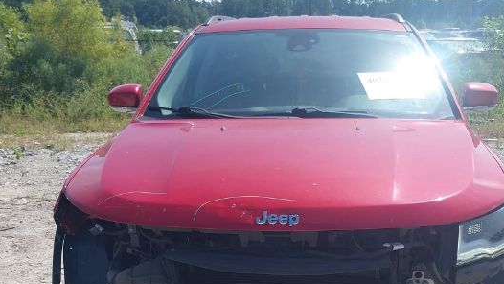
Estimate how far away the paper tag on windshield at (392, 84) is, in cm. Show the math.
Opposite edges: (362, 86), (426, 85)
Actual size ≈ 34.7 cm
Apparent size = √((426 - 362)² + (86 - 85)²) = 64 px
Focal length ≈ 640 px
Distance from the camera = focal length · actual size / apparent size = 640 · 34.7 / 64 = 347.0 cm
